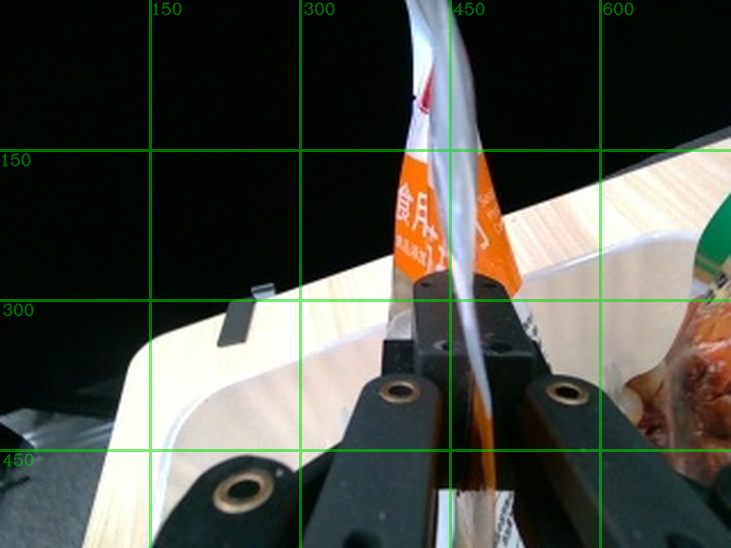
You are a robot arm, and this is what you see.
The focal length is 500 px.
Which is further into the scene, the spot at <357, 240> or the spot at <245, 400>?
the spot at <357, 240>
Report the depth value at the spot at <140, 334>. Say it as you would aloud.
one hundred five centimetres
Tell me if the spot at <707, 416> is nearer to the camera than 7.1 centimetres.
no
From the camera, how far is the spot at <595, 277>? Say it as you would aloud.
twenty-one centimetres
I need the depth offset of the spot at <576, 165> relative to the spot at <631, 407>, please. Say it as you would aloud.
sixty-four centimetres
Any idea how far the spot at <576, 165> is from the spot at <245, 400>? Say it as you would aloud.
eighty-three centimetres
